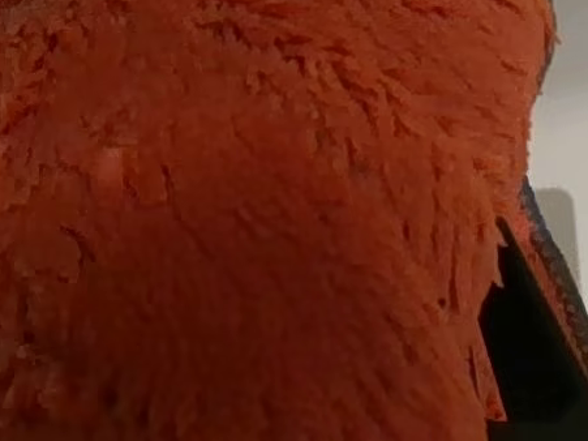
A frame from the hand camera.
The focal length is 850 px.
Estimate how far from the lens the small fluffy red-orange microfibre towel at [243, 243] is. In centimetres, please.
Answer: 6.9 cm
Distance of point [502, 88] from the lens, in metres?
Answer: 0.084 m
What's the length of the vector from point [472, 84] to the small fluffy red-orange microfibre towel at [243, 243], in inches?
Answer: 1.1 in
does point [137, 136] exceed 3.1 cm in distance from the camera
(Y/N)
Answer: Y
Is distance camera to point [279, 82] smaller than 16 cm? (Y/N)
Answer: Y
